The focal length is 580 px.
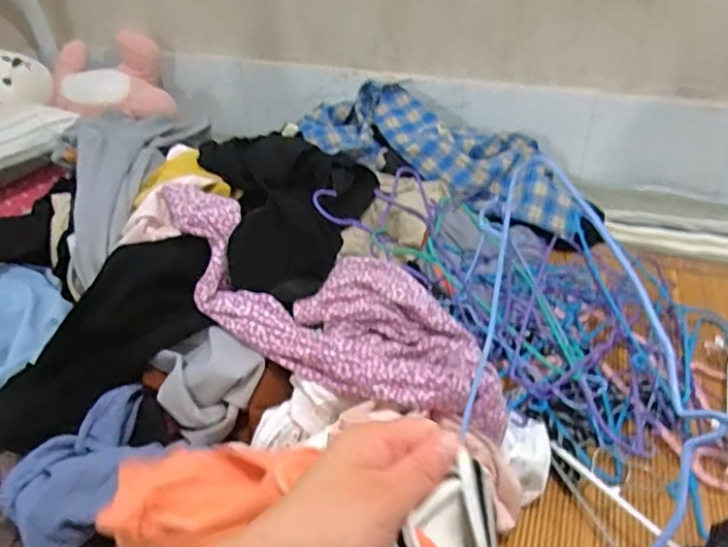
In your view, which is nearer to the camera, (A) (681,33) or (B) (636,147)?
(A) (681,33)

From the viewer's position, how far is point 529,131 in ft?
4.600

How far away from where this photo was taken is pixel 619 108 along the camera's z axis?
4.403 ft

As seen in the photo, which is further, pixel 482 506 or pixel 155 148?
pixel 155 148

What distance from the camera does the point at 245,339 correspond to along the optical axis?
24.73 inches

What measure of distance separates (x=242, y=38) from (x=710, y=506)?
4.879 feet

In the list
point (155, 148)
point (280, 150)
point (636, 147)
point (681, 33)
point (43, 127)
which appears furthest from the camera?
point (636, 147)

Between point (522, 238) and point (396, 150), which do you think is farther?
point (396, 150)

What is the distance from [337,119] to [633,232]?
700 millimetres

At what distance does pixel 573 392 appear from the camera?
0.761 metres

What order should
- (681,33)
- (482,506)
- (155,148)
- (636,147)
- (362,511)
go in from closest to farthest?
(362,511) → (482,506) → (155,148) → (681,33) → (636,147)

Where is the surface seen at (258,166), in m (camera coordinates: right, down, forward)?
(-0.147, -0.149, 0.805)

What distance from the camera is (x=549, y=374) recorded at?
786mm

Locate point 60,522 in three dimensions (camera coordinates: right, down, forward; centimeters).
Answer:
(-29.1, 23.8, 55.3)

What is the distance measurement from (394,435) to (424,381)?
30.3 centimetres

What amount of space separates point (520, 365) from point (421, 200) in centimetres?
32.1

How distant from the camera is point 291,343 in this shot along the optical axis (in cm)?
61.7

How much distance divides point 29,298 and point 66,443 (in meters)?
0.355

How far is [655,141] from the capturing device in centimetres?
135.1

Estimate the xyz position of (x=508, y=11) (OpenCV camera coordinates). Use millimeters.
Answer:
(329, -594, 1314)

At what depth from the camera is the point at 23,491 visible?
22.78 inches

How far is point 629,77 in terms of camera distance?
1.304 meters

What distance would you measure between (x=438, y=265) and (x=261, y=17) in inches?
39.48
